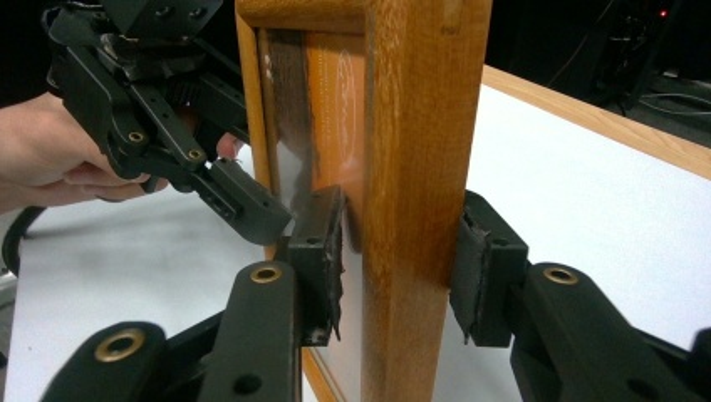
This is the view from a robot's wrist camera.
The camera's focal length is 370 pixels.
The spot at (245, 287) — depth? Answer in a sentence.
Seen from the camera, the spot at (245, 287) lies at a depth of 66 millimeters.
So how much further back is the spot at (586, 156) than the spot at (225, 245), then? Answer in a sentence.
Depth-wise, the spot at (586, 156) exceeds the spot at (225, 245) by 55 millimeters.
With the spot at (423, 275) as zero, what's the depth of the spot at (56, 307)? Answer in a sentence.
With the spot at (423, 275) set to zero depth, the spot at (56, 307) sits at 164 millimeters.
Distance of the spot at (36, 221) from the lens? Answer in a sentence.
The spot at (36, 221) is at a depth of 319 millimeters.
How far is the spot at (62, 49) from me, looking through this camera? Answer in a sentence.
In this image, the depth of the spot at (62, 49) is roughly 150 millimeters.
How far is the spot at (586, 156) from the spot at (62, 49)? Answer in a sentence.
The spot at (586, 156) and the spot at (62, 49) sit about 385 millimeters from each other.
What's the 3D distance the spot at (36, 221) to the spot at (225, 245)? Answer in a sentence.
The straight-line distance between the spot at (36, 221) and the spot at (225, 245) is 185 millimeters.
